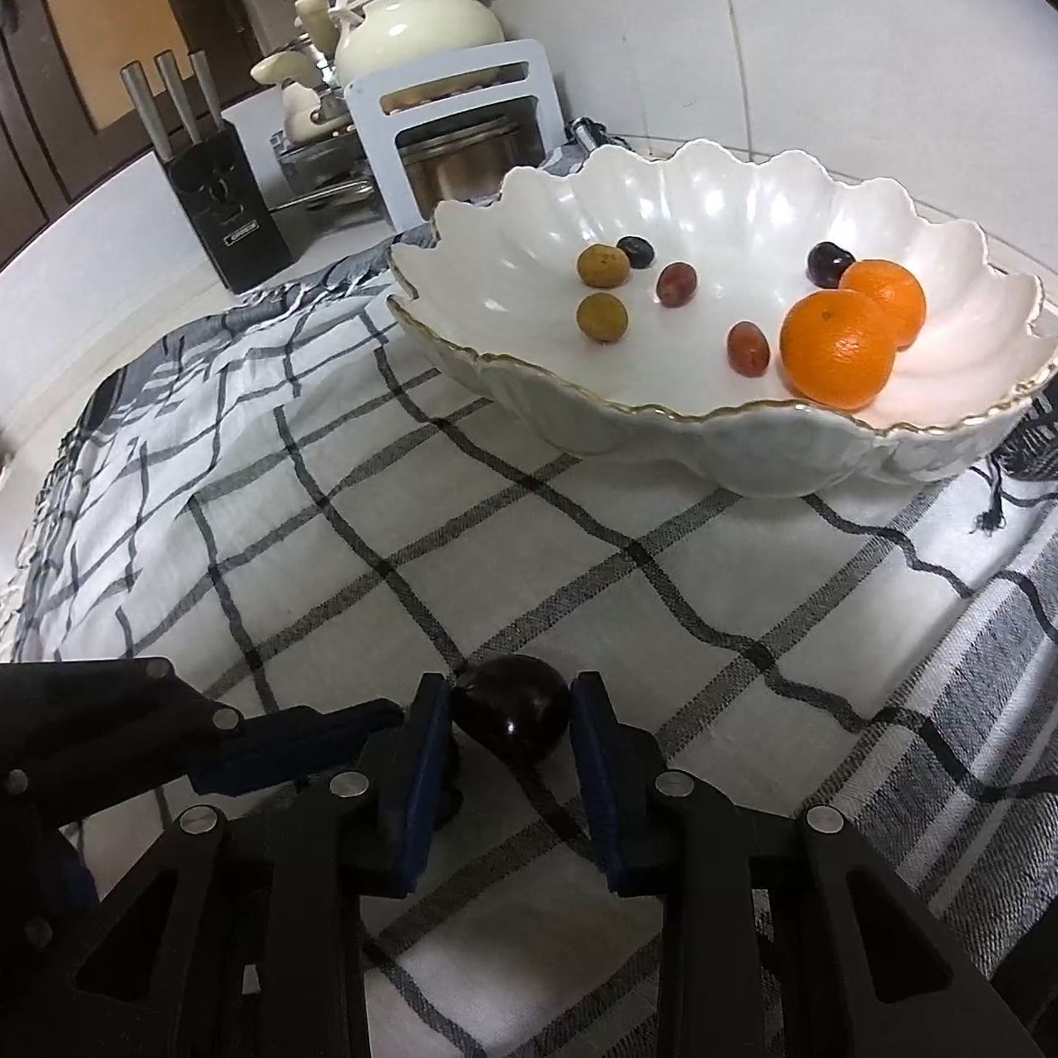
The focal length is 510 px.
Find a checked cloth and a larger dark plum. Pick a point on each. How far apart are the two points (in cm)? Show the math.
Checked cloth: pixel (419, 517), depth: about 18.6 cm
Larger dark plum: pixel (512, 709), depth: about 11.4 cm
Offset in the image plane: about 5.9 cm
Depth offset = 18.6 - 11.4 = 7.2 cm
Distance = sqrt(offset in the image plane^2 + depth offset^2) = sqrt(5.9^2 + 7.2^2) = 9.3 cm
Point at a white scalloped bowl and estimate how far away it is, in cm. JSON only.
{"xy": [753, 458], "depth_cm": 10.5}
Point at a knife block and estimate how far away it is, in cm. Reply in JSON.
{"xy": [224, 202], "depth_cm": 39.9}
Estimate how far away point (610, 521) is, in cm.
16.3
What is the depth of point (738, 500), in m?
0.15
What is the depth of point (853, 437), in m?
0.08
